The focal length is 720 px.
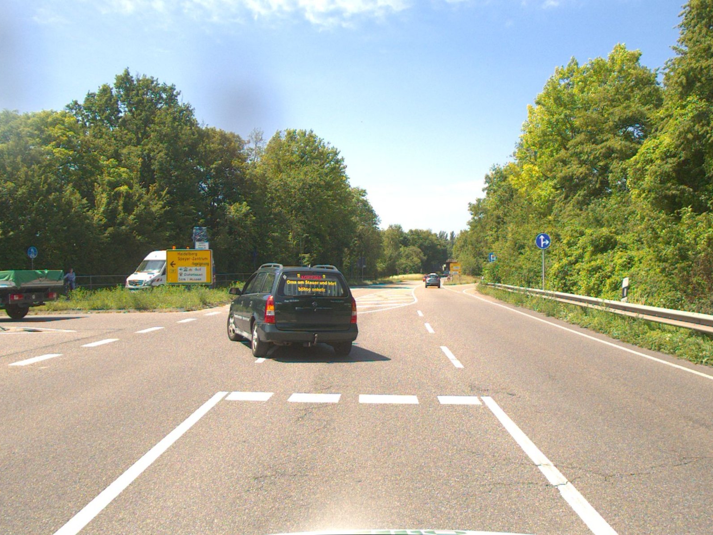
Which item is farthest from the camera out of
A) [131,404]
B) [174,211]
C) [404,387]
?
[174,211]

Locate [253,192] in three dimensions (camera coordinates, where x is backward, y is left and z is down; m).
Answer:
(-64.73, 9.20, -6.38)

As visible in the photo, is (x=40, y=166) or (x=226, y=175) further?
(x=226, y=175)

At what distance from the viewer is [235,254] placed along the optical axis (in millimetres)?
60532

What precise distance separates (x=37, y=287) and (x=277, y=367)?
12.8 metres

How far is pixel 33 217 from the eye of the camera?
38841mm

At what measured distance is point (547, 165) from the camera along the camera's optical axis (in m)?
36.1

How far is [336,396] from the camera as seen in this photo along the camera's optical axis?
845cm

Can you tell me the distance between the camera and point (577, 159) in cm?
3537

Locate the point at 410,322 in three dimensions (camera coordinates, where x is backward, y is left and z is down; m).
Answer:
(-20.08, -1.51, 1.45)

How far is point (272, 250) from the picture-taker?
67.4m

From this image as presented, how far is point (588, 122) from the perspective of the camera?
34.9 m

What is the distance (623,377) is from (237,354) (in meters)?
6.18

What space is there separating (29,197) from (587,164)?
99.4 ft

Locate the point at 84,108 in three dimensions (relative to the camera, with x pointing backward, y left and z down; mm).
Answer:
(-51697, 19446, -10803)

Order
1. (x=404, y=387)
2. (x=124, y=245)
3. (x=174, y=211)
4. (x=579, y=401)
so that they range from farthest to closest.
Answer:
(x=174, y=211), (x=124, y=245), (x=404, y=387), (x=579, y=401)

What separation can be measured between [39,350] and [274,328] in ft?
14.9

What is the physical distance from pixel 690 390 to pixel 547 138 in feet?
96.9

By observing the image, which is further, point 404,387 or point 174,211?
point 174,211

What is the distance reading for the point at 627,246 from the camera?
1077 inches

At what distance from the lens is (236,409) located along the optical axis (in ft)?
25.0

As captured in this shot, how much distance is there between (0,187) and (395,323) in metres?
32.9

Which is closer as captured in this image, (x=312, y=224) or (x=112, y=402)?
(x=112, y=402)
